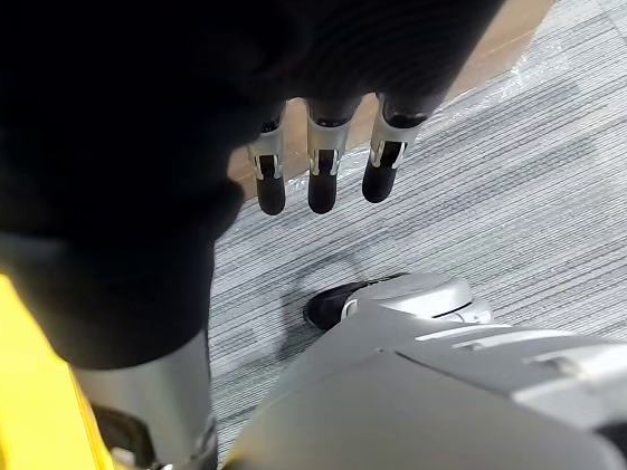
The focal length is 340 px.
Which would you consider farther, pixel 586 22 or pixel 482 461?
pixel 586 22

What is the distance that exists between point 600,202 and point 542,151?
11.1 centimetres

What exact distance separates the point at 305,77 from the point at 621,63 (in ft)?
2.324

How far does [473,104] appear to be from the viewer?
564 millimetres

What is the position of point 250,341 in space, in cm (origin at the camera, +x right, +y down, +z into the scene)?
(-10.1, 17.2, 52.9)

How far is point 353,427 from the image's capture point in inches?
3.08

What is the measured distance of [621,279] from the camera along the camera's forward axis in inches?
19.56

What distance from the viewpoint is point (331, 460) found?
73 mm

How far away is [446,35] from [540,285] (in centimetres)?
54.7

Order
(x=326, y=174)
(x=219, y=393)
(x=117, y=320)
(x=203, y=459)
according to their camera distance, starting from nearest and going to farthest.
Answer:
1. (x=117, y=320)
2. (x=203, y=459)
3. (x=326, y=174)
4. (x=219, y=393)

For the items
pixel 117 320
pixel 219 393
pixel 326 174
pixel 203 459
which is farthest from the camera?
pixel 219 393

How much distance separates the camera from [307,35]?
57 millimetres

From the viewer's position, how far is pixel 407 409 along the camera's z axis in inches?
2.96

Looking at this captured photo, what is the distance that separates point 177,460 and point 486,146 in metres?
0.594

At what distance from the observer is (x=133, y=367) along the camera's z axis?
5.5cm

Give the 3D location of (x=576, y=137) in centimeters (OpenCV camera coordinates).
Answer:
(39.3, -14.4, 53.6)

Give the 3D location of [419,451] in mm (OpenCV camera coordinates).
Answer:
(20, 42, 63)

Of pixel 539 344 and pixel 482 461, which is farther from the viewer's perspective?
pixel 539 344

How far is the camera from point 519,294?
50.4cm

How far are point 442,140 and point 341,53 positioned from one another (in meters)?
0.544

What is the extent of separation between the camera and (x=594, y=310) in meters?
0.493

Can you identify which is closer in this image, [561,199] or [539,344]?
[539,344]
